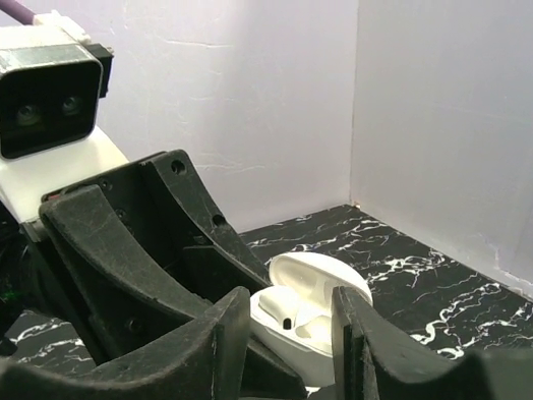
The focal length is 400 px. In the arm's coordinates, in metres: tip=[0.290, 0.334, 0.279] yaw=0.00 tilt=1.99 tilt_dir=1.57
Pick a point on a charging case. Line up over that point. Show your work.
Charging case: at (301, 341)
Where the gripper would land: (290, 326)
Error right in the picture ≈ 0.004 m
Error up in the picture ≈ -0.006 m
Picture right, in the arm's axes = (cos(yaw), sin(yaw)) = (cos(0.00), sin(0.00)) = (1.000, 0.000)
Picture up, in the arm's axes = (-sin(yaw), cos(yaw)) = (0.000, 1.000)
Move = error right × picture right + error up × picture up = 0.004 × (1.000, 0.000) + (-0.006) × (0.000, 1.000) = (0.004, -0.006) m
New position = tip + move = (0.290, 0.334) + (0.004, -0.006) = (0.294, 0.328) m
Length of the move = √(0.004² + (-0.006)²) = 0.007 m
Lined up already (within 0.02 m)? 0.007 < 0.02, so yes
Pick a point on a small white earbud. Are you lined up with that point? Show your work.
Small white earbud: at (278, 300)
Where the gripper would land: (290, 326)
Error right in the picture ≈ -0.005 m
Error up in the picture ≈ 0.013 m
Picture right, in the arm's axes = (cos(yaw), sin(yaw)) = (cos(0.00), sin(0.00)) = (1.000, 0.000)
Picture up, in the arm's axes = (-sin(yaw), cos(yaw)) = (0.000, 1.000)
Move = error right × picture right + error up × picture up = -0.005 × (1.000, 0.000) + 0.013 × (0.000, 1.000) = (-0.005, 0.013) m
New position = tip + move = (0.290, 0.334) + (-0.005, 0.013) = (0.285, 0.347) m
Length of the move = √((-0.005)² + 0.013²) = 0.014 m
Lined up (within 0.02 m)? 0.014 < 0.02, so yes
